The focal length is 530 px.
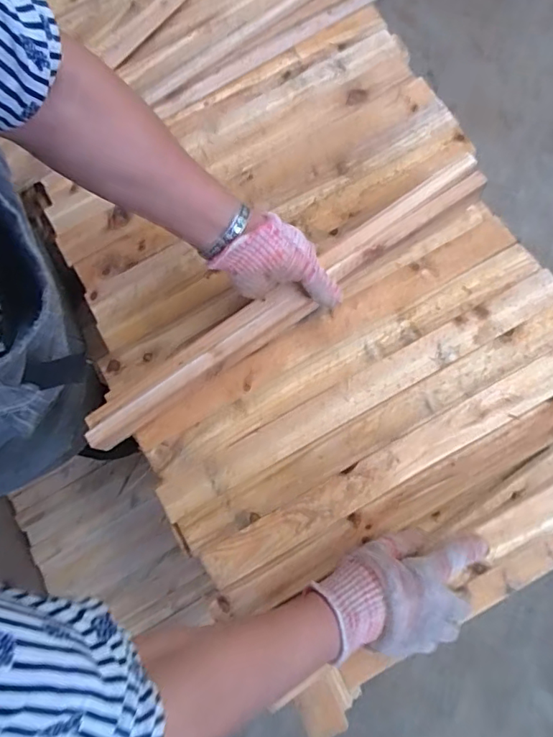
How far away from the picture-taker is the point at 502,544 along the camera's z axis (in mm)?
533

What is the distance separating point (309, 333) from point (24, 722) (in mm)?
446

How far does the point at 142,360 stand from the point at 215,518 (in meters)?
0.20

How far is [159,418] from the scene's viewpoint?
0.60m

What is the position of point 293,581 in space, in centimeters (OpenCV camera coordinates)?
(1.7, 22.2, 56.0)

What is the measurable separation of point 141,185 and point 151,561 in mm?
1014

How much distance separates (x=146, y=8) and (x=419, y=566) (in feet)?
2.41

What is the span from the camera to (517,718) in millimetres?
1973

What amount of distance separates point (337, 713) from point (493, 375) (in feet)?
1.29

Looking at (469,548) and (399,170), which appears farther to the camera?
(399,170)

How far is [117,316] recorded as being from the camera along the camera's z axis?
629 mm

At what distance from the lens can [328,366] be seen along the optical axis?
1.992 feet

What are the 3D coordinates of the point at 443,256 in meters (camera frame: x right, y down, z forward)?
(0.197, -0.132, 0.628)

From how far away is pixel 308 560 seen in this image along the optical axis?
565 mm

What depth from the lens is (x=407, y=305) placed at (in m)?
0.62

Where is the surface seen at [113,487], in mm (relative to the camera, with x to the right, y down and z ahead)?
(-387, 283, 1259)

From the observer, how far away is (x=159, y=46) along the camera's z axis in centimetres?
67.5

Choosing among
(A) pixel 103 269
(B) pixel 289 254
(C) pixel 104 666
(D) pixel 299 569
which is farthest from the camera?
(A) pixel 103 269

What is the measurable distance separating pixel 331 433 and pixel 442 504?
138mm

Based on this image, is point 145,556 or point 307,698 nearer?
point 307,698

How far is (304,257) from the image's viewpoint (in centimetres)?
51.6

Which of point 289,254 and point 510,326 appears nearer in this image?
point 289,254

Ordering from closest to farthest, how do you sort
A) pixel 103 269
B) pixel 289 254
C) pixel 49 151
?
1. pixel 49 151
2. pixel 289 254
3. pixel 103 269
